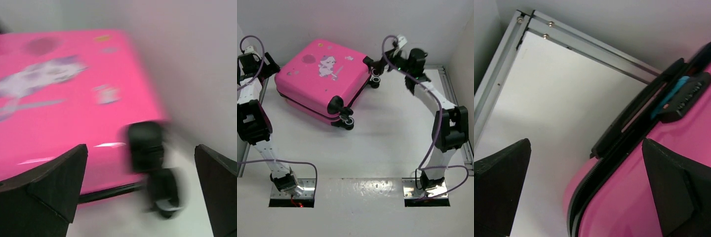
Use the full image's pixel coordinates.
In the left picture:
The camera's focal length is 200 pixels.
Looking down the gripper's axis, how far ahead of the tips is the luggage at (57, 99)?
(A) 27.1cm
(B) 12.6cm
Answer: B
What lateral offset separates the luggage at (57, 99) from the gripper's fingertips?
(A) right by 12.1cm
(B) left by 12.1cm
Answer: B
